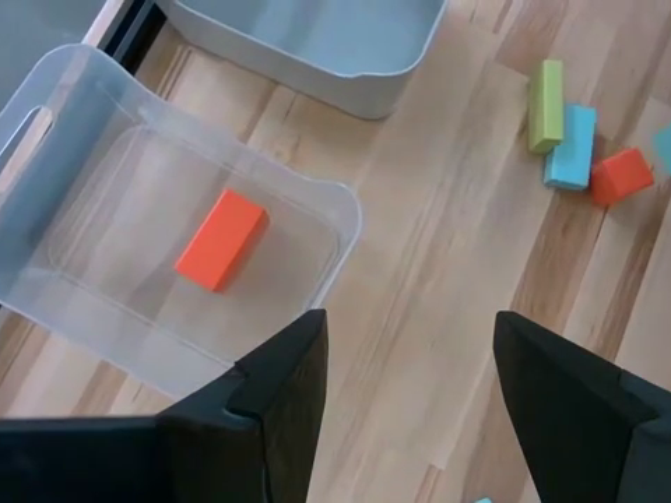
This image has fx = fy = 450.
camera to the point at x=78, y=162 longer than camera to the point at x=610, y=445? Answer yes or no. Yes
Between the red block at x=222, y=239 and the point at x=474, y=218, how far is it? No need to be exact. About 177 mm
I want to know how far the point at x=474, y=218 is from the camera. No need to be exact. About 328 mm
If you stretched a string from the point at x=471, y=287 straight to the point at x=610, y=445, how long would it be? No need to be exact. About 269 mm
how about the red block at x=222, y=239, is it farther than 190 mm from the camera
Answer yes or no. Yes
Compute the depth of the point at x=557, y=452 in camera coordinates. No need to be exact. About 72 mm
